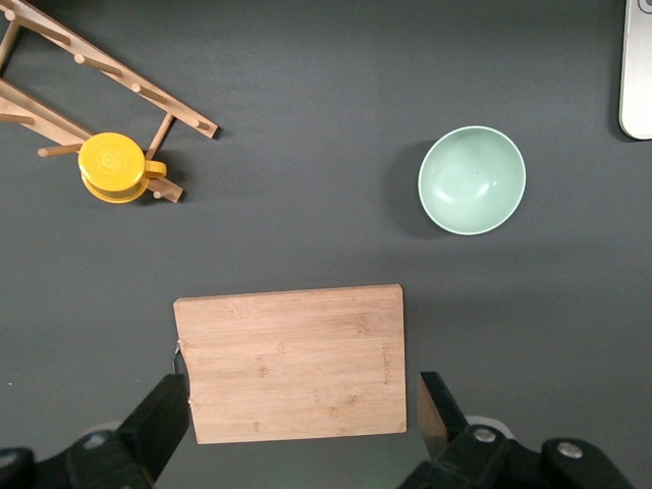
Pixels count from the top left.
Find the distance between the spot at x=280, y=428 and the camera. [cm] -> Roughly 61.0 cm
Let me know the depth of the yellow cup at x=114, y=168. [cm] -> Roughly 43.8 cm
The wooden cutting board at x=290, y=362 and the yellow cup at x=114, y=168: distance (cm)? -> Roughly 34.9 cm
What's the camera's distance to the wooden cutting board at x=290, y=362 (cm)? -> Roughly 58.6 cm
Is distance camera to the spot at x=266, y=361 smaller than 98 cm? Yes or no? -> Yes
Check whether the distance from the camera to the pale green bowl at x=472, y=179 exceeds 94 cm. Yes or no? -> No
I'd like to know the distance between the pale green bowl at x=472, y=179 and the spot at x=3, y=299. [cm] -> Roughly 69.7 cm
